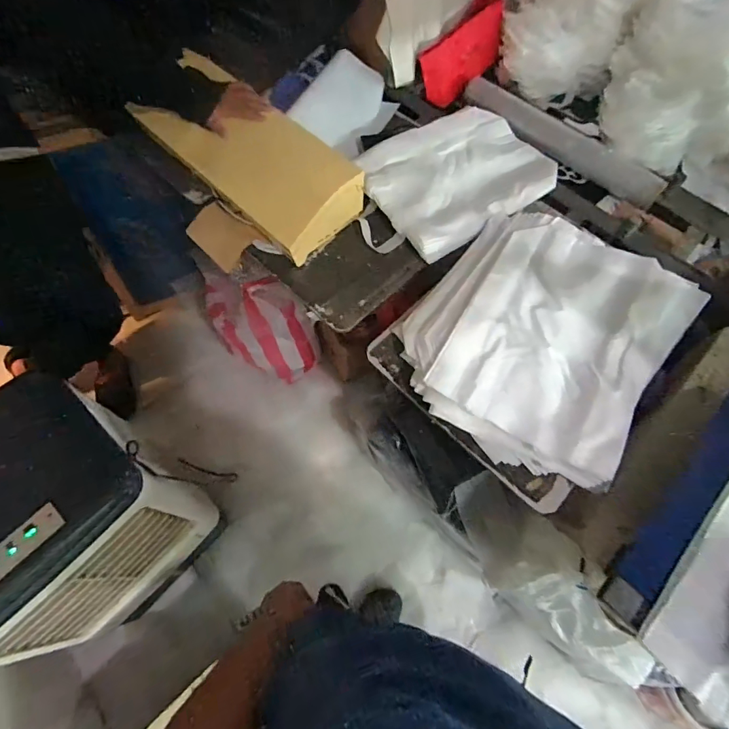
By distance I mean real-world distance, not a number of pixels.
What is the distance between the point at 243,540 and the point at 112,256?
0.989m

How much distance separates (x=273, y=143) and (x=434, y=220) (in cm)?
36.2

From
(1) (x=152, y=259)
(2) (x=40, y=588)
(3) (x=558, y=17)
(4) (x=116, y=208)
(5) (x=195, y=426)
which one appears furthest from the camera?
(5) (x=195, y=426)

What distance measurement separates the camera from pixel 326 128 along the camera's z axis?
106.9 cm

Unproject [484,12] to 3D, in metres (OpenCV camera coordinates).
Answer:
(0.271, -0.795, 0.951)

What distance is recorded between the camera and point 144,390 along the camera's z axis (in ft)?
4.885

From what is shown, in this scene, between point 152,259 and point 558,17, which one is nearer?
point 558,17

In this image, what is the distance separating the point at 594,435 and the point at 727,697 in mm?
308

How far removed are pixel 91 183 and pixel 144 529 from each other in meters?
0.920

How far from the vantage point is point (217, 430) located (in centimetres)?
151.4

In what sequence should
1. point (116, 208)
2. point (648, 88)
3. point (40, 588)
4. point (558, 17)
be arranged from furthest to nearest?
point (116, 208), point (558, 17), point (648, 88), point (40, 588)

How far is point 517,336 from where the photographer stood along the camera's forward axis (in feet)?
2.410

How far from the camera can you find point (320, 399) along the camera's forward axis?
5.127 ft

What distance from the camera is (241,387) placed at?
1537mm

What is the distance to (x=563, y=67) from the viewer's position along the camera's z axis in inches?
44.25

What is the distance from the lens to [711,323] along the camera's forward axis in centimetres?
94.1

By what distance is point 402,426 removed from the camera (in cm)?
110.7

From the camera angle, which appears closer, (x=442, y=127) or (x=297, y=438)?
(x=442, y=127)

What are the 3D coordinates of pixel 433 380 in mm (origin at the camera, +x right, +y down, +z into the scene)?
(111, 24, 714)

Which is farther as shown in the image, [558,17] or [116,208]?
[116,208]

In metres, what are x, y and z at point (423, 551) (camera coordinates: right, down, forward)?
(0.175, 0.553, 1.351)

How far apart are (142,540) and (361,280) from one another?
68.0 cm

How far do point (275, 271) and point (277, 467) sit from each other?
862 millimetres
